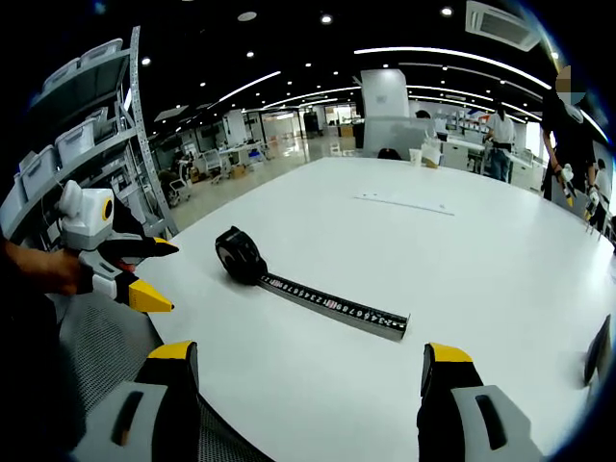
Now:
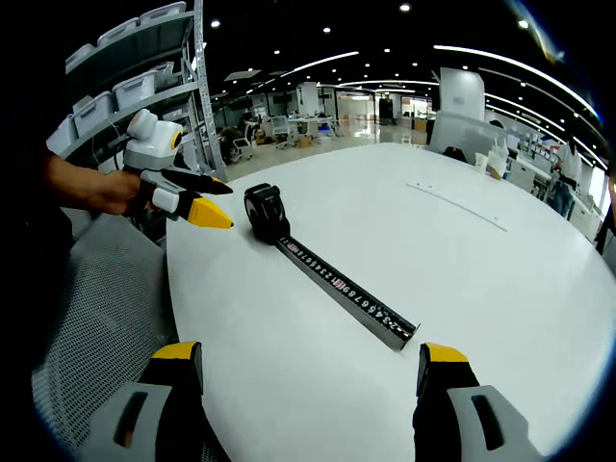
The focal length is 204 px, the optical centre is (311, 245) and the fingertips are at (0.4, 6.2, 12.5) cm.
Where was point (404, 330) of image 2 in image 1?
[398, 323]
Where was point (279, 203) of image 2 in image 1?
[253, 245]
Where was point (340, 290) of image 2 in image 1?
[334, 308]
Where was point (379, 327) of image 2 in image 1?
[377, 328]
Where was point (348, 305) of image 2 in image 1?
[345, 318]
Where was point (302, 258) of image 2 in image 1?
[289, 290]
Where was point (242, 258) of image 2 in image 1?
[226, 304]
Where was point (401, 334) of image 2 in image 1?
[398, 327]
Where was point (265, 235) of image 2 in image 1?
[245, 277]
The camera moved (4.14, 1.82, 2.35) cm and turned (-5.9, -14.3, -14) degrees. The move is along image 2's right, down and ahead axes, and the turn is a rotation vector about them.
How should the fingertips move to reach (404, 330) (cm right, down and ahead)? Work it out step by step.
In image 1: (398, 323)
Lens distortion: significant, but it mostly cancels in the depth
Corrected for the turn = (398, 323) rotated by (5.9, 14.3, 14) degrees = (438, 335)
Shift in x = 438 − 404 = 34 px
Pixels from centre = 438 − 311 = 127 px
Depth = (focal length × move right − pixels from centre × move ahead) ÷ shift = (204 × 4.14 − 127 × 2.35) ÷ 34 = (844.56 − 298.45) ÷ 34 = 546.11 ÷ 34 = 16.1 cm
Right of the camera ≈ 8.5 cm
Down from the camera ≈ 7.7 cm
Offset = (right, down, depth) − fingertips = (8.5, 7.7, 16.1) − (0.4, 6.2, 12.5) = (8.1, 1.5, 3.6) cm
If I closed now, would that point be between the fingertips? no
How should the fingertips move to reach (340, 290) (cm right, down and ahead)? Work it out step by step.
In image 1: (334, 308)
Lens distortion: small
Corrected for the turn = (334, 308) rotated by (5.9, 14.3, 14) degrees = (372, 298)
Shift in x = 372 − 340 = 32 px
Pixels from centre = 372 − 311 = 61 px
Depth = (focal length × move right − pixels from centre × move ahead) ÷ shift = (204 × 4.14 − 61 × 2.35) ÷ 32 = (844.56 − 143.35) ÷ 32 = 701.21 ÷ 32 = 21.9 cm
Right of the camera = (x − centre x) × depth ÷ focal length = (340 − 311) × 21.9 ÷ 204 = 3.1 cm
Down from the camera = (y − centre y) × depth ÷ focal length = (290 − 245) × 21.9 ÷ 204 = 4.8 cm
Offset = (right, down, depth) − fingertips = (3.1, 4.8, 21.9) − (0.4, 6.2, 12.5) = (2.7, -1.4, 9.4) cm
If I closed now, would that point be between the fingertips? no
